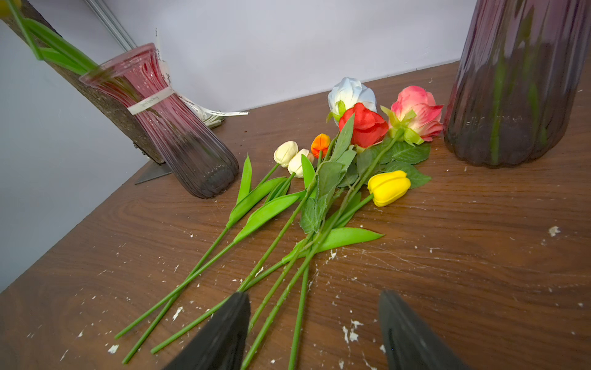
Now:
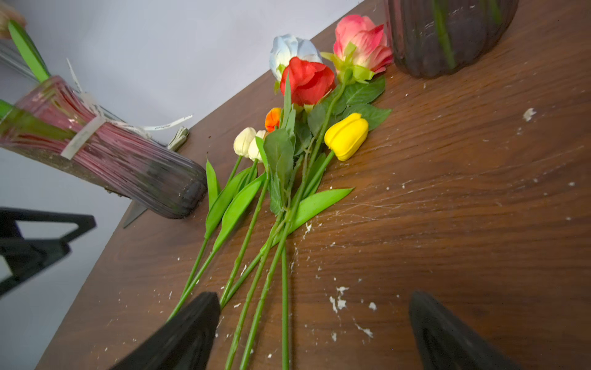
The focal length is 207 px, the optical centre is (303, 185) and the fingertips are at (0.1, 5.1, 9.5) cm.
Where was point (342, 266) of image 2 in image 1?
[360, 302]
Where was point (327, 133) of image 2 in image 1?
[372, 178]
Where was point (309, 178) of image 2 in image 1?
[344, 211]
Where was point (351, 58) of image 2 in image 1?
[408, 122]
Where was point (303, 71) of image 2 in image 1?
[363, 116]
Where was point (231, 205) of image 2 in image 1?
[262, 206]
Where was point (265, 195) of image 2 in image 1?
[299, 210]
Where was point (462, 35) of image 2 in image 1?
[511, 140]
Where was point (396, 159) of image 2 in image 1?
[428, 224]
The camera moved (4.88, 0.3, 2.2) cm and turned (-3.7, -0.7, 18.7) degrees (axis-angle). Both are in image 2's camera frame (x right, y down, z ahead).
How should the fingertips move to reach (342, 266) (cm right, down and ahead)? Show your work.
Match in image 1: (360, 302)
Lens distortion: small
Without the rotation = (360, 302) rotated by (3.7, 0.7, -18.7) degrees = (392, 262)
Parallax in x = 392 - 342 = 50 px
Pixels from centre = 392 - 303 = 89 px
Depth = (focal length * move right - pixels from centre * move ahead) / parallax = (207 * 4.88 - 89 * 2.2) / 50 = (1010.16 - 195.8) / 50 = 814.36 / 50 = 16.3 cm
Right of the camera: about 3.1 cm
Down from the camera: about 5.9 cm
Offset = (right, down, depth) - fingertips = (3.1, 5.9, 16.3) - (0.1, 5.1, 9.5) = (3.0, 0.8, 6.8) cm
Is that point where the fingertips would close? no
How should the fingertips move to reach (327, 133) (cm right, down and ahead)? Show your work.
Match in image 1: (372, 178)
Lens distortion: small
Without the rotation = (372, 178) rotated by (3.7, 0.7, -18.7) degrees = (367, 142)
Parallax in x = 367 - 327 = 40 px
Pixels from centre = 367 - 303 = 64 px
Depth = (focal length * move right - pixels from centre * move ahead) / parallax = (207 * 4.88 - 64 * 2.2) / 40 = (1010.16 - 140.8) / 40 = 869.36 / 40 = 21.7 cm
Right of the camera: about 2.4 cm
Down from the camera: about -5.1 cm
Offset = (right, down, depth) - fingertips = (2.4, -5.1, 21.7) - (0.1, 5.1, 9.5) = (2.3, -10.2, 12.2) cm
Is that point where the fingertips would close? no
